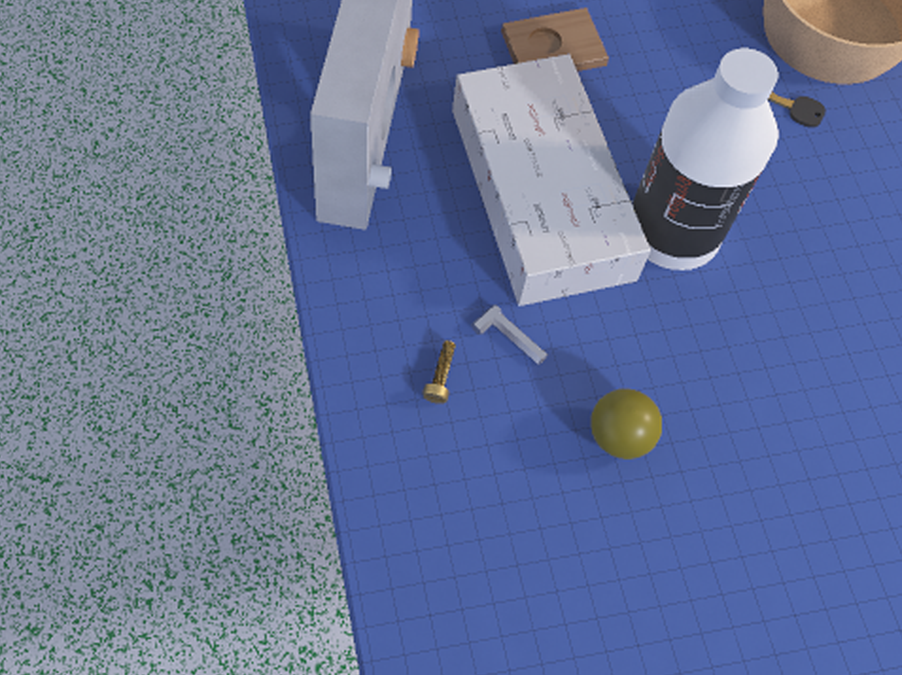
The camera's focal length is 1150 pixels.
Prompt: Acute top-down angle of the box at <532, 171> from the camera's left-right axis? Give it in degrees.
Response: About 75°.

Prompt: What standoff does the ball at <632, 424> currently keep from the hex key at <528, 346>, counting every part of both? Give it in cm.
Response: About 4 centimeters.

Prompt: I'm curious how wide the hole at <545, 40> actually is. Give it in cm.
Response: About 2 centimeters.

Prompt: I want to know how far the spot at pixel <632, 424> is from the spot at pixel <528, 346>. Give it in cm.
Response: About 8 centimeters.

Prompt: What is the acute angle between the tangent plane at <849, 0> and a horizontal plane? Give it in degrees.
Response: About 0°.

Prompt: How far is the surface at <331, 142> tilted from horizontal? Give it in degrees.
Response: About 90°.

